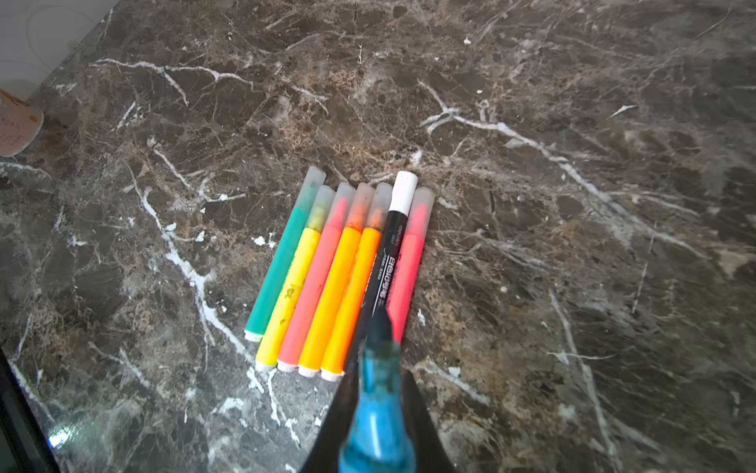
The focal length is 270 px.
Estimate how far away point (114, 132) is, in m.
0.323
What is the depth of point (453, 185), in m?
0.205
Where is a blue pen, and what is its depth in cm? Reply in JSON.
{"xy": [375, 426], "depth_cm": 6.7}
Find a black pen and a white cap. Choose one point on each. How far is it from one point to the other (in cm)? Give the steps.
Black pen: pixel (384, 254), depth ≈ 18.5 cm
White cap: pixel (403, 190), depth ≈ 19.7 cm
Difference in the image plane ≈ 4.6 cm
Depth difference = 19.7 - 18.5 = 1.2 cm
Distance = sqrt(difference in the image plane^2 + depth difference^2) = sqrt(4.6^2 + 1.2^2) = 4.8 cm
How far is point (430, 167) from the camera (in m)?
0.214
